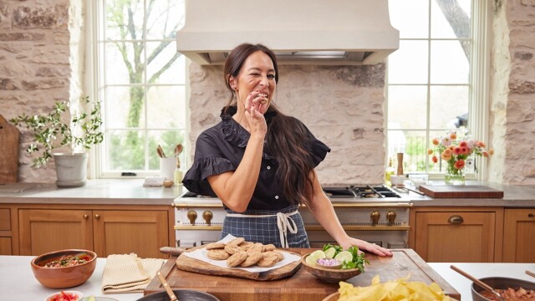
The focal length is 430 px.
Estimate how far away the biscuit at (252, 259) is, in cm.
118.8
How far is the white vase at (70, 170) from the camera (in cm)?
307.0
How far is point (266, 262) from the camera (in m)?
1.192
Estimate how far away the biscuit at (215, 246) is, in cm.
130.7
